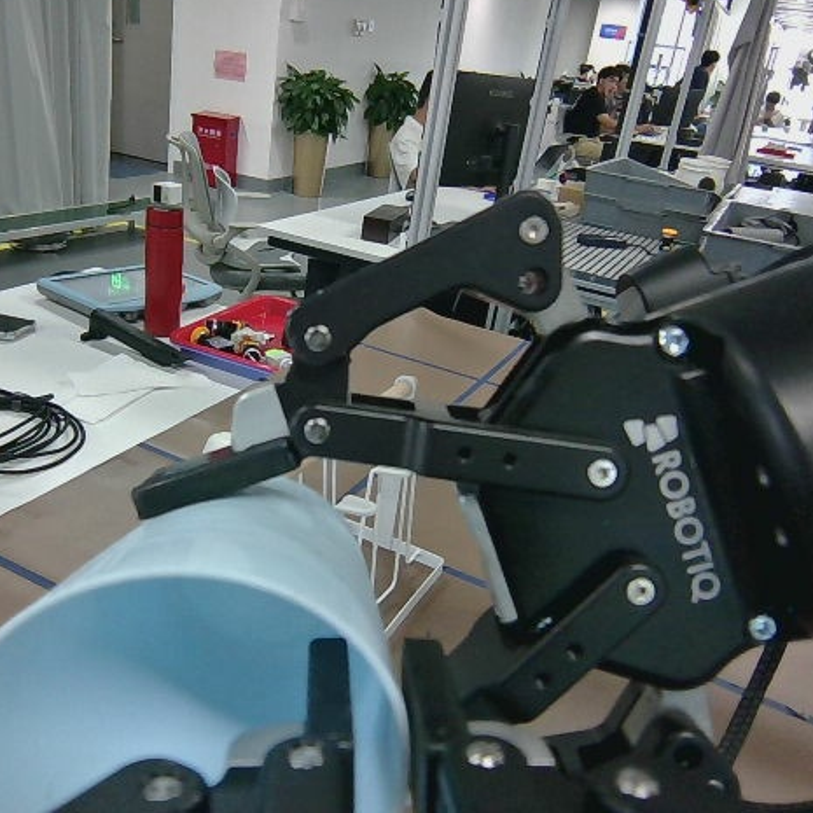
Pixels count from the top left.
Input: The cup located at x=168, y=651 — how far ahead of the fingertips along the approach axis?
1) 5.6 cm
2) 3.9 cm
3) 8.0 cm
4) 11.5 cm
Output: 2
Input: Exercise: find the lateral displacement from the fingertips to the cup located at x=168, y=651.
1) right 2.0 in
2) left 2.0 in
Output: 2
